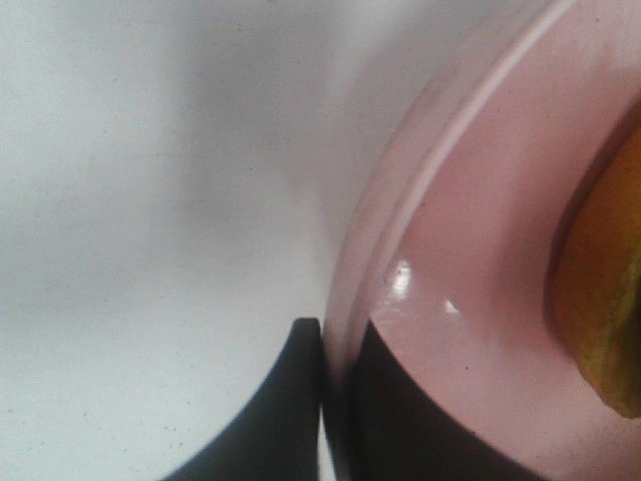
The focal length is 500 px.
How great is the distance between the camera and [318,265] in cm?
17.4

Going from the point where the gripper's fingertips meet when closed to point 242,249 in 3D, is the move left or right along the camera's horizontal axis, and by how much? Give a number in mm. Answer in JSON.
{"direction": "left", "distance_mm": 25}

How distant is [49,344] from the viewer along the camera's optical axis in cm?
14.0

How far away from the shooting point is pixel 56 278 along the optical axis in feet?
0.45

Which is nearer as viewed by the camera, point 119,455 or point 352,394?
point 352,394

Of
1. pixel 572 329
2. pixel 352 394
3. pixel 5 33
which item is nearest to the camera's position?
pixel 352 394

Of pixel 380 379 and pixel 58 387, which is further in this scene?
pixel 58 387

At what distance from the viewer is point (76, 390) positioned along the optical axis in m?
0.15

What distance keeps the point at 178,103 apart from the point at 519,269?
0.340 ft

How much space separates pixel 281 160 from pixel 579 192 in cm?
8.5

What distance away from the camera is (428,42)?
0.557 ft

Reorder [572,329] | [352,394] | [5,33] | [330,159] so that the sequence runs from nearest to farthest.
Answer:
[352,394]
[5,33]
[572,329]
[330,159]

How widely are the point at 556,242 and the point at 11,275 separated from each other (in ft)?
0.48

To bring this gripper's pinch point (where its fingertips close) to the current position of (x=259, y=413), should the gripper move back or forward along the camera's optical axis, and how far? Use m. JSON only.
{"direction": "back", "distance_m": 0.044}

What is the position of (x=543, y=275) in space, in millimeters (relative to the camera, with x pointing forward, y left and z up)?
(141, -62, -15)

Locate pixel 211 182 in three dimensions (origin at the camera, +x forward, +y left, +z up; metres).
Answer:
(0.148, 0.032, 0.012)

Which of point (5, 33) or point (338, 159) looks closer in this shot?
point (5, 33)

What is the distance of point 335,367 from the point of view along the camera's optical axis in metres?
0.09

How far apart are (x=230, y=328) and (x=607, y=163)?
0.12 metres

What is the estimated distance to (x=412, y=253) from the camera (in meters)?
0.12

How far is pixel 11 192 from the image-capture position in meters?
0.13

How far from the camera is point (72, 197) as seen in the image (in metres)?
0.13

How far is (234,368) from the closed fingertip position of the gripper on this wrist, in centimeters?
6.0

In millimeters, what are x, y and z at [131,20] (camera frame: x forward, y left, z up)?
(127, 48, 51)

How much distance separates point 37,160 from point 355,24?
9.8cm

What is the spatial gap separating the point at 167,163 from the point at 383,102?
2.88 inches

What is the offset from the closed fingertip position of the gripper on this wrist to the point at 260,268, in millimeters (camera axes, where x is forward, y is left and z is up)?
(43, 20, 16)
